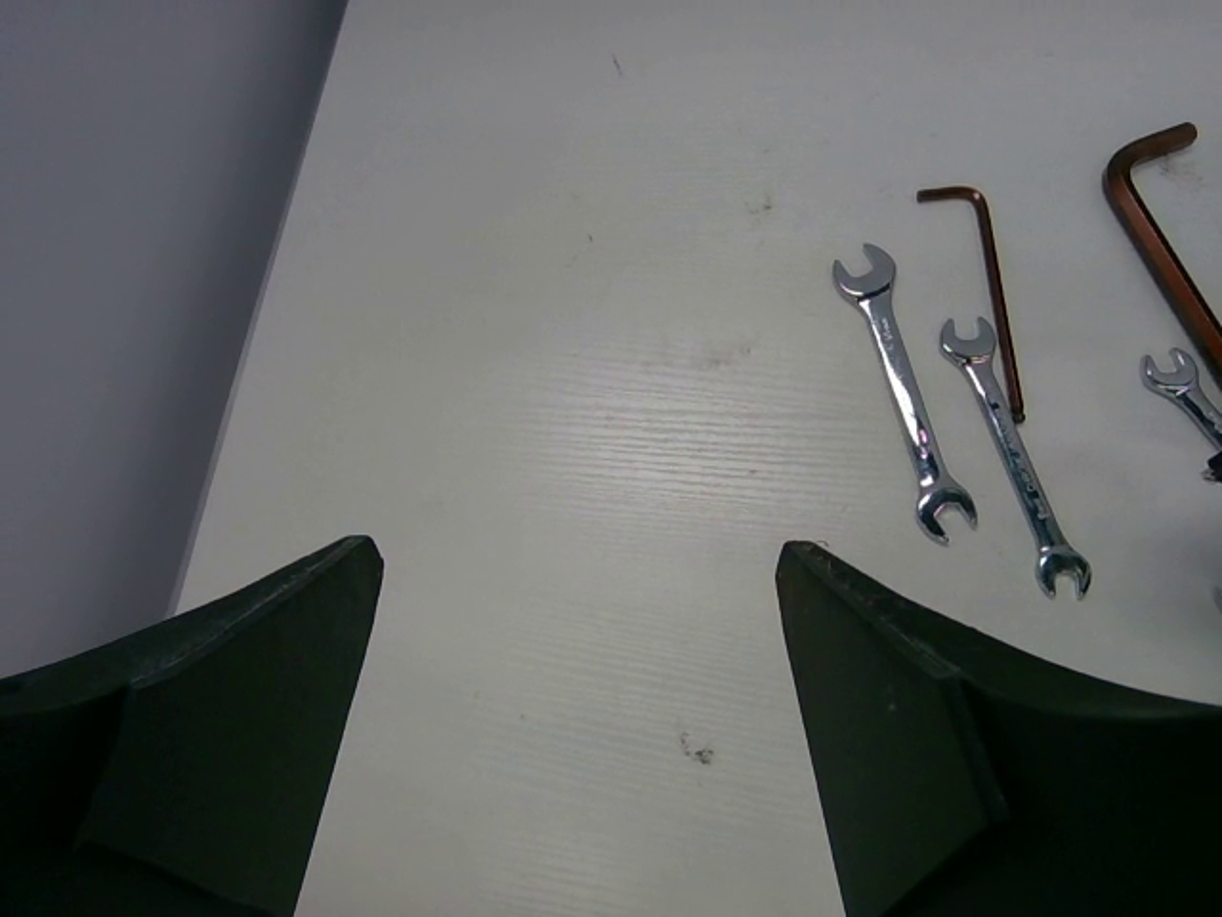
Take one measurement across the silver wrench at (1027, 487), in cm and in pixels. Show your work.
True size ≈ 11.3 cm
Edge pixels: (968, 341), (1063, 574)
Size in the image = √((1063 - 968)² + (574 - 341)²) = 252 px
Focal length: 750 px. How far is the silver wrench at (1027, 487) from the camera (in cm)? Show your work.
Depth = focal length · true size / size in the image = 750 · 11.3 / 252 = 33.6 cm
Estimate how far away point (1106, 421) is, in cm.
32.8
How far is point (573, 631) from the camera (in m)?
0.350
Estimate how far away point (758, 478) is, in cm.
35.2
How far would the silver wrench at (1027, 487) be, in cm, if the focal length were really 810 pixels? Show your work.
Depth = focal length · true size / size in the image = 810 · 11.3 / 252 = 36.3 cm
